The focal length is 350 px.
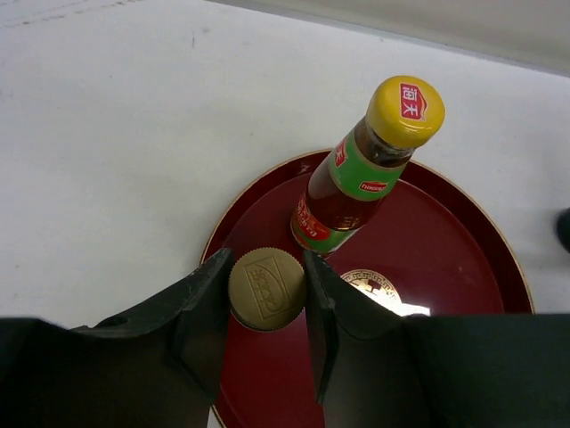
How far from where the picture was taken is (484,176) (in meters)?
0.381

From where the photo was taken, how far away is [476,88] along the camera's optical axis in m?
0.424

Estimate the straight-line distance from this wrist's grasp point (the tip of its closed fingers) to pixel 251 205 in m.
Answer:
0.182

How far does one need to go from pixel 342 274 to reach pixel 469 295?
0.413 ft

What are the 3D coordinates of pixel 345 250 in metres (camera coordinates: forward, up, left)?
(0.327, -0.029, -0.063)

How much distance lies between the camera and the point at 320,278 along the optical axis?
10.6cm

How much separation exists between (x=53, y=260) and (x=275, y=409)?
223 millimetres

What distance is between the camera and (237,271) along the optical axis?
122mm

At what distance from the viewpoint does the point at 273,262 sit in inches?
4.83

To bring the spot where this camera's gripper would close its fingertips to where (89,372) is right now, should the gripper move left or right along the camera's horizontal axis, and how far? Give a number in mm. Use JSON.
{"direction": "left", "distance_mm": 20}

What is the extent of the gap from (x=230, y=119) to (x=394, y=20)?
0.863 feet

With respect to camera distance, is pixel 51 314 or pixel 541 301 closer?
pixel 51 314

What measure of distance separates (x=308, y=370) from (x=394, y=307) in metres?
0.097

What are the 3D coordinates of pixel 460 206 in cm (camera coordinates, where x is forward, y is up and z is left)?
(34.7, 1.3, -18.3)

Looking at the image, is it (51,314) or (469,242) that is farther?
(469,242)

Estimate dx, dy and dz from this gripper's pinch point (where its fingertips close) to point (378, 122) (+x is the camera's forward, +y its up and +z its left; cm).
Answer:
(0.8, 6.0, -5.0)

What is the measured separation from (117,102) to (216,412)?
302 millimetres

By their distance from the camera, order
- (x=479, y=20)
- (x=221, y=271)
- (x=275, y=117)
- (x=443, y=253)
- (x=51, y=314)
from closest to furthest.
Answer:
1. (x=221, y=271)
2. (x=51, y=314)
3. (x=443, y=253)
4. (x=275, y=117)
5. (x=479, y=20)

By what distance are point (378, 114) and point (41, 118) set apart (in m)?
0.333

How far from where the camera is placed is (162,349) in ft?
0.208

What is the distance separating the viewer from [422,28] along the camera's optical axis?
44.8 centimetres

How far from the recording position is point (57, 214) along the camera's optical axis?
30.7 centimetres

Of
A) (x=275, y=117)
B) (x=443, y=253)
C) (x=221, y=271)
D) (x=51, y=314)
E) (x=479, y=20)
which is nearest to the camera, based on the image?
(x=221, y=271)

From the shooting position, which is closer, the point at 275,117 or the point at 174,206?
the point at 174,206

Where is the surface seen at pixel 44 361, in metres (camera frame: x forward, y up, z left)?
(0.038, -0.016, 0.026)

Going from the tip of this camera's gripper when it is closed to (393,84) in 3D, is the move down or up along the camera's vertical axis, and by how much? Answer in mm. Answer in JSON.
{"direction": "up", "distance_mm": 77}

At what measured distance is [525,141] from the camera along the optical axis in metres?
0.406
